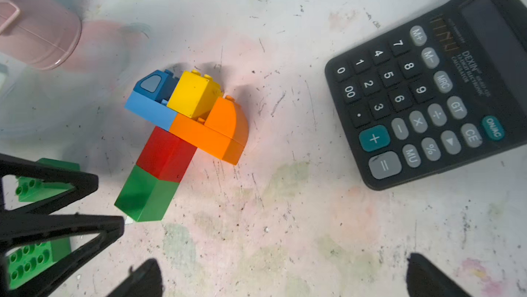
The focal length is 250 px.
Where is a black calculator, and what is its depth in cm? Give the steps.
Position in the image: (456, 83)
Edges: (425, 13), (482, 158)
Size in pixels = sqrt((482 - 425)^2 + (158 - 13)^2) = 156 px
True size ≈ 12.3 cm
Distance = focal length * true size / size in pixels = 250 * 12.3 / 156 = 19.7 cm
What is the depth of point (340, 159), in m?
0.226
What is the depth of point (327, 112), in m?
0.242
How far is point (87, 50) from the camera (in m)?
0.351
